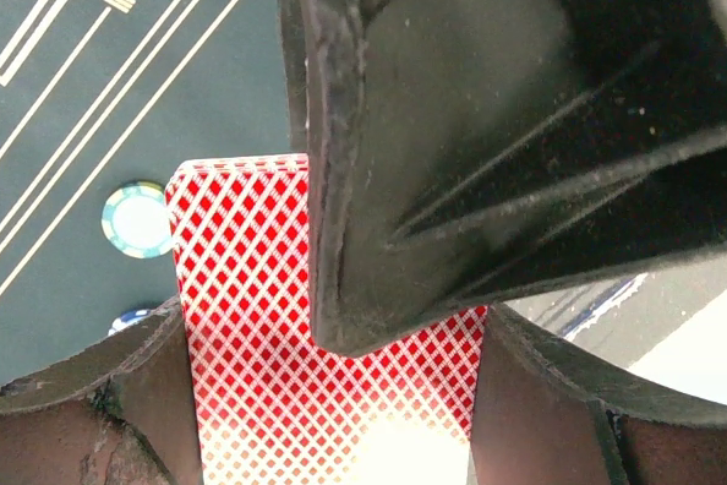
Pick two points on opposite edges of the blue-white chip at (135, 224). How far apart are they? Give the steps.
Real size ≈ 4.0 cm
Opposite edges: (132, 183), (139, 257)
Apparent size = √((139 - 132)² + (257 - 183)²) = 74 px
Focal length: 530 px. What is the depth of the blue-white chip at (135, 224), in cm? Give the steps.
Depth = focal length × real size / apparent size = 530 × 4.0 / 74 = 28.6 cm
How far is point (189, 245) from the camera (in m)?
0.100
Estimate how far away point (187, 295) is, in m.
0.104
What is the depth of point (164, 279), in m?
0.295
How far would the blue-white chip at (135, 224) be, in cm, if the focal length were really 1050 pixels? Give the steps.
Depth = focal length × real size / apparent size = 1050 × 4.0 / 74 = 56.8 cm
